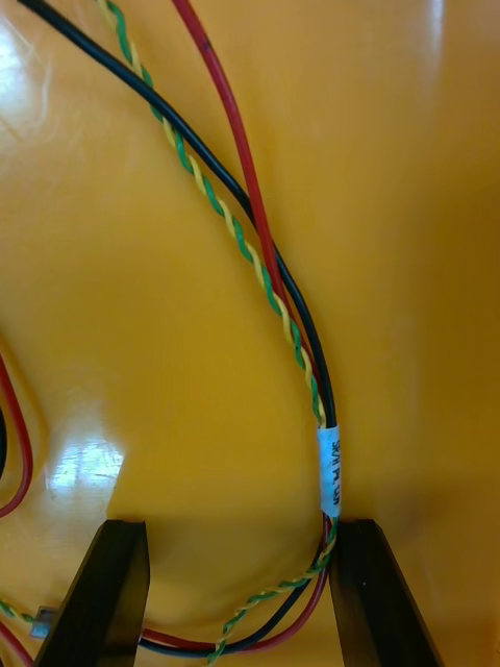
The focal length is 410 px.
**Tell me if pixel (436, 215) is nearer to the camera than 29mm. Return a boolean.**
False

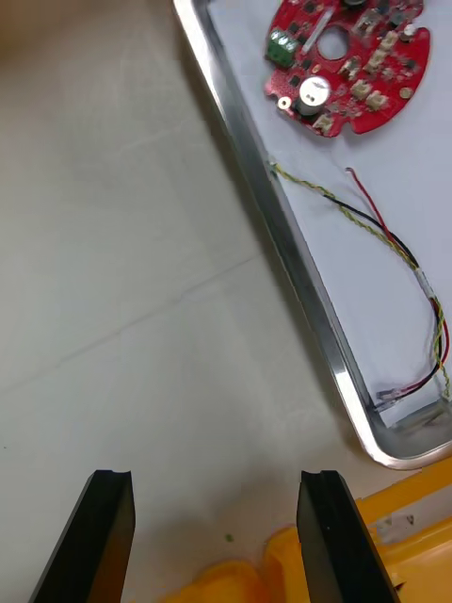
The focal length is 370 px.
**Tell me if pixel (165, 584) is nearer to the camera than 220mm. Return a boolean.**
False

